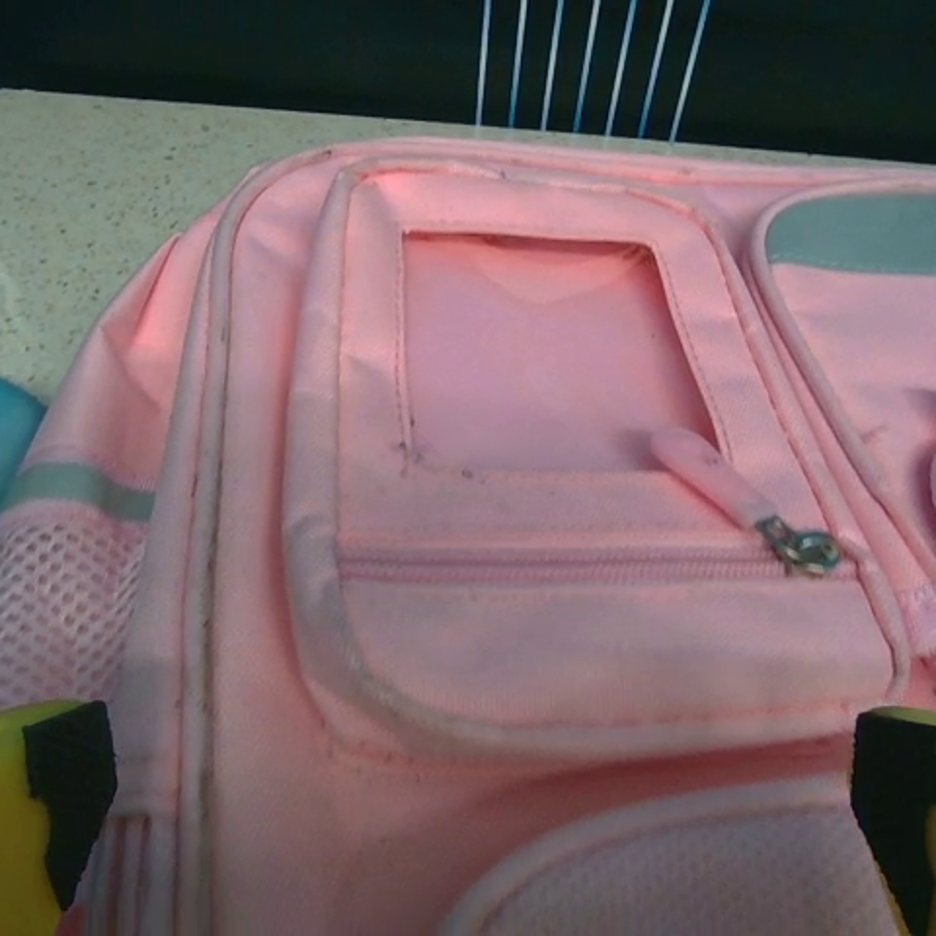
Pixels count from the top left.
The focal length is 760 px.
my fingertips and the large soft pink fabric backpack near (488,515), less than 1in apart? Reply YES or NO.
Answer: NO
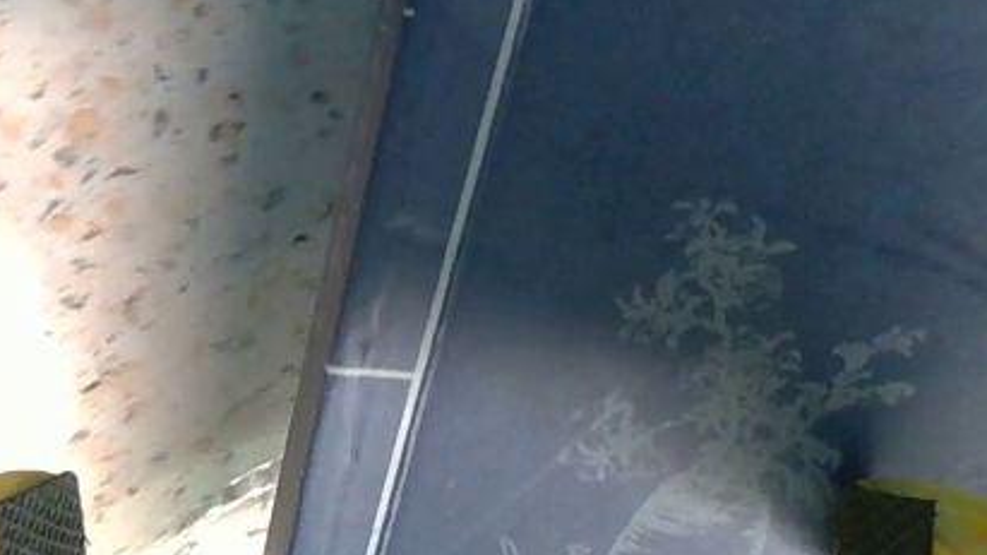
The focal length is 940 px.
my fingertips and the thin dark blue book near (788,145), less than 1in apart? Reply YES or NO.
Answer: NO
